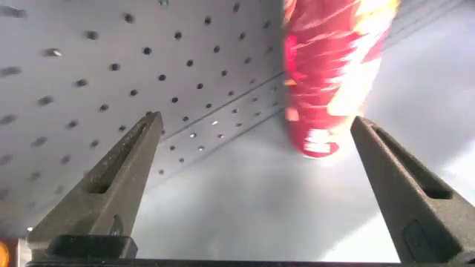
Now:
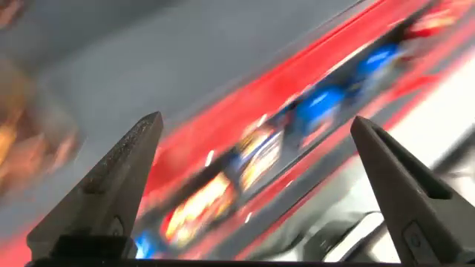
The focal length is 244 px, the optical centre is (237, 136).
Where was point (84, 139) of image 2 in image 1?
out of view
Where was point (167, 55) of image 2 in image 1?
out of view
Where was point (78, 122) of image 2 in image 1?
out of view
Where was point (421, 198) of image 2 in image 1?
on the gripper
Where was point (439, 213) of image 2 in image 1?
on the gripper
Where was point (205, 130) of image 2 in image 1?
out of view
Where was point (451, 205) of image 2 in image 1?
on the gripper
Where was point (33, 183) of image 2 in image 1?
out of view
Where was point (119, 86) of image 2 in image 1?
out of view
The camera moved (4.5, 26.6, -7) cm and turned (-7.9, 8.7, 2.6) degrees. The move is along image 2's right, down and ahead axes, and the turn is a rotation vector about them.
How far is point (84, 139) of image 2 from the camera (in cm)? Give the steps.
In image 1: out of view, so can't triangulate
Depth ≈ 18.1 cm
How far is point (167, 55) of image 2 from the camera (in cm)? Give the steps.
In image 1: out of view, so can't triangulate
Depth ≈ 21.8 cm
